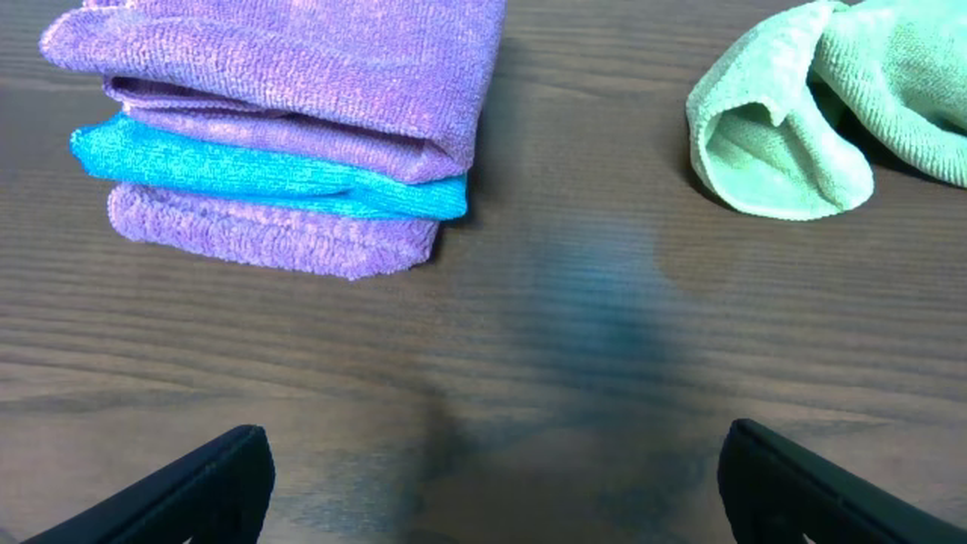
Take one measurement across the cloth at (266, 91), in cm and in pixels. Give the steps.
Real span ≈ 14.2 cm
Endpoints: (108, 91), (485, 91)
Span in the image = 485 - 108 = 377 px
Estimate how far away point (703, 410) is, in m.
0.187
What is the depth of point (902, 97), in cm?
23.8
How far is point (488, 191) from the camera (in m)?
0.246
